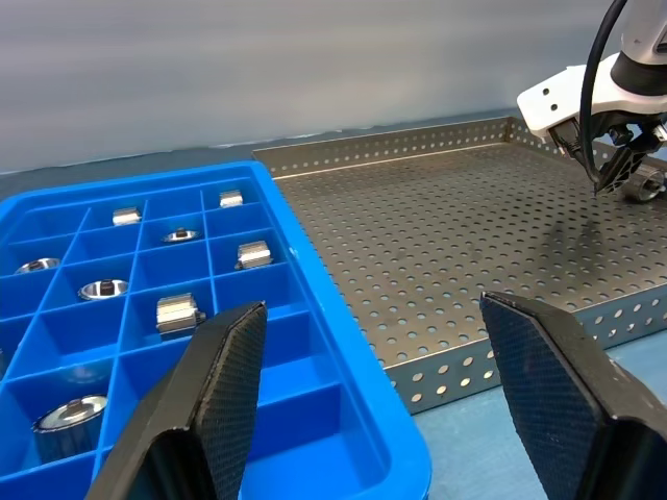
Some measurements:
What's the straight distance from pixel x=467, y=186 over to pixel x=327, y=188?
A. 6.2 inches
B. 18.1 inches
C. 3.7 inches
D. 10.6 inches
A.

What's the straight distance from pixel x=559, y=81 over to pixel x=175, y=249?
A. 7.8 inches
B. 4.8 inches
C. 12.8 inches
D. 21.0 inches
C.

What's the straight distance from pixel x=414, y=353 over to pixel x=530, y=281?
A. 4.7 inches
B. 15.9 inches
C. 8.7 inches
A.

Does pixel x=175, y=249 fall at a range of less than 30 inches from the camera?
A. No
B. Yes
B.

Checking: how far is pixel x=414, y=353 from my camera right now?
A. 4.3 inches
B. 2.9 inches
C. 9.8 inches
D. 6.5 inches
C.

